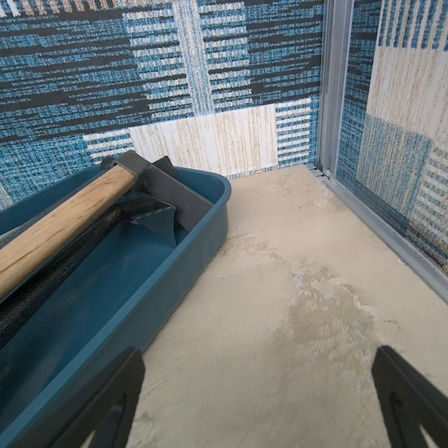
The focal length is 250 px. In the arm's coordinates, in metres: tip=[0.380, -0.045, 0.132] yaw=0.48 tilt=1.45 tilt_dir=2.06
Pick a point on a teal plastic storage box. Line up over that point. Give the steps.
Teal plastic storage box: at (174, 279)
Going straight down, the gripper lands: below the image
Gap right in the image ≈ -0.080 m
Gap up in the image ≈ 0.108 m
Image right, in the arm's axes = (cos(yaw), sin(yaw)) = (cos(0.48), sin(0.48)) = (0.887, 0.462)
Image up, in the arm's axes = (-sin(yaw), cos(yaw)) = (-0.462, 0.887)
Move = gap right × image right + gap up × image up = -0.080 × (0.887, 0.462) + 0.108 × (-0.462, 0.887) = (-0.121, 0.059) m
New position = tip + move = (0.380, -0.045) + (-0.121, 0.059) = (0.259, 0.014) m
Distance to move = √((-0.121)² + 0.059²) = 0.135 m
Already lined up (within 0.02 m)? 0.135 ≥ 0.02, so no
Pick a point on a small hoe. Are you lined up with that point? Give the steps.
Small hoe: at (19, 263)
Going straight down, the gripper lands: below the image
Gap right in the image ≈ -0.171 m
Gap up in the image ≈ 0.079 m
Image right, in the arm's axes = (cos(yaw), sin(yaw)) = (cos(0.48), sin(0.48)) = (0.887, 0.462)
Image up, in the arm's axes = (-sin(yaw), cos(yaw)) = (-0.462, 0.887)
Move = gap right × image right + gap up × image up = -0.171 × (0.887, 0.462) + 0.079 × (-0.462, 0.887) = (-0.188, -0.009) m
New position = tip + move = (0.380, -0.045) + (-0.188, -0.009) = (0.192, -0.054) m
Distance to move = √((-0.188)² + (-0.009)²) = 0.188 m
Lined up (within 0.02 m)? 0.188 ≥ 0.02, so no
